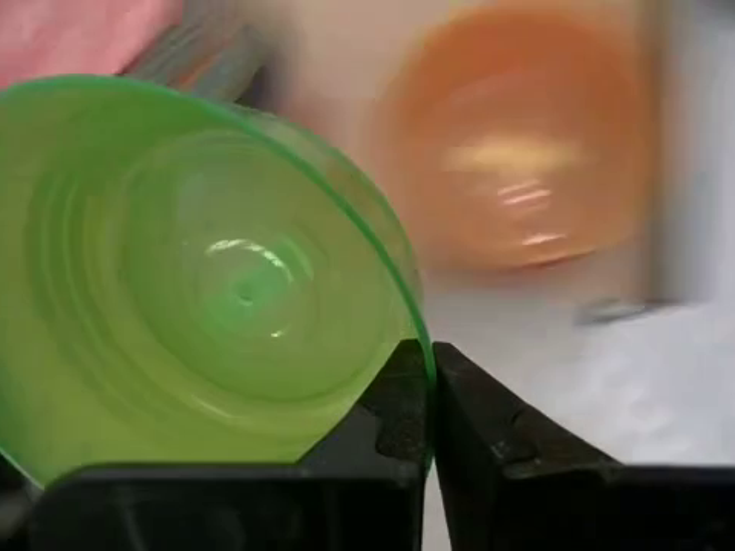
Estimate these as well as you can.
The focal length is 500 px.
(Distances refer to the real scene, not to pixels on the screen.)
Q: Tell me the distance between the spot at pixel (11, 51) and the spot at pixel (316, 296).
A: about 306 mm
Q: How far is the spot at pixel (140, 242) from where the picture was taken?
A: about 142 mm
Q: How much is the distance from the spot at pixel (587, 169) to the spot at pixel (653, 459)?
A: about 243 mm
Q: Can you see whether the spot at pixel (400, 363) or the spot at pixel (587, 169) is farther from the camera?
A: the spot at pixel (587, 169)
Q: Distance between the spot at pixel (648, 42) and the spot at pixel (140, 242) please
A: about 269 mm
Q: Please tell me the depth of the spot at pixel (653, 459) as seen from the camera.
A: about 357 mm
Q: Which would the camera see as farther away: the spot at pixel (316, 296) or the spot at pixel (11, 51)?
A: the spot at pixel (11, 51)
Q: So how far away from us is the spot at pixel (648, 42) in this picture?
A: about 259 mm
